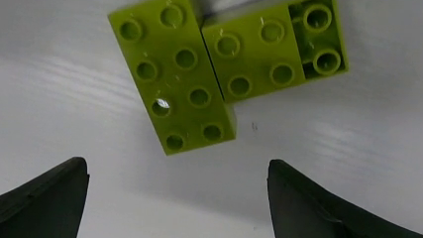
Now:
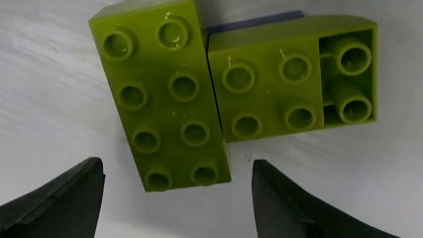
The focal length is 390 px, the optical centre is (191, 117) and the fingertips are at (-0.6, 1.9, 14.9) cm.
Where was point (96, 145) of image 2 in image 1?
[122, 122]
